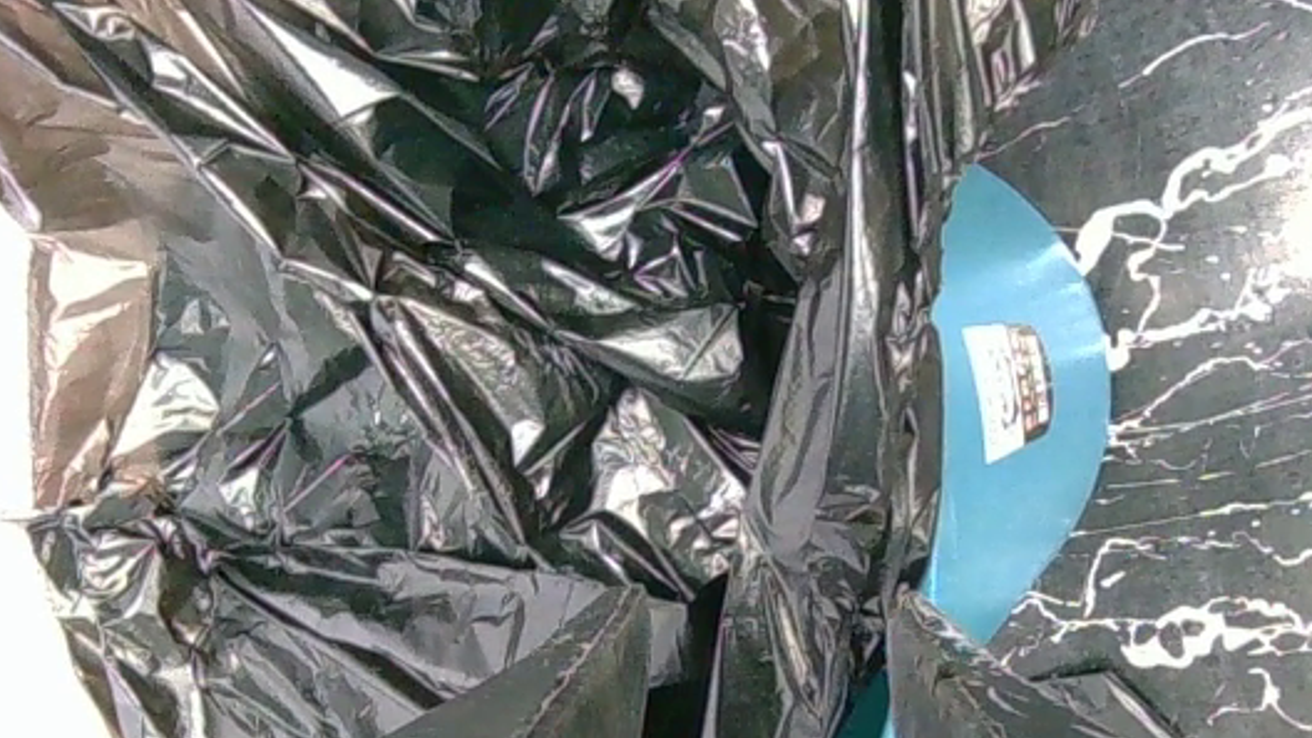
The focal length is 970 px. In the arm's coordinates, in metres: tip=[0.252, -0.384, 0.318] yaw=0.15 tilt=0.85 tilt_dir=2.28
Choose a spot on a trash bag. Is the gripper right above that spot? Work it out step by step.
Trash bag: at (483, 224)
Where the gripper would land: (812, 591)
Gap right in the picture ≈ -0.072 m
Gap up in the picture ≈ 0.061 m
Picture right, in the arm's axes = (cos(yaw), sin(yaw)) = (cos(0.15), sin(0.15)) = (0.989, 0.149)
Picture up, in the arm's axes = (-sin(yaw), cos(yaw)) = (-0.149, 0.989)
Move = gap right × picture right + gap up × picture up = -0.072 × (0.989, 0.149) + 0.061 × (-0.149, 0.989) = (-0.080, 0.050) m
New position = tip + move = (0.252, -0.384) + (-0.080, 0.050) = (0.172, -0.334) m
Length of the move = √((-0.080)² + 0.050²) = 0.094 m
Lined up (within 0.02 m)? 0.094 ≥ 0.02, so no
